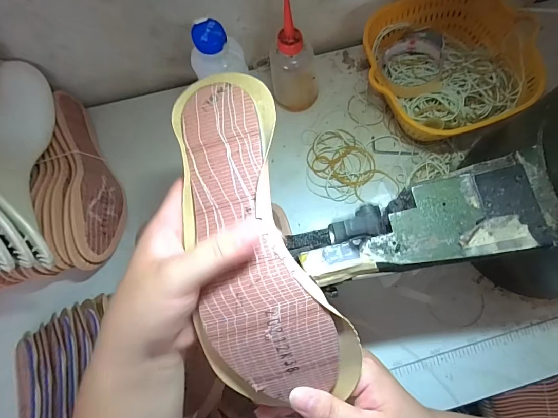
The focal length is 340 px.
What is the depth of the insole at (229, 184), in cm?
23.8
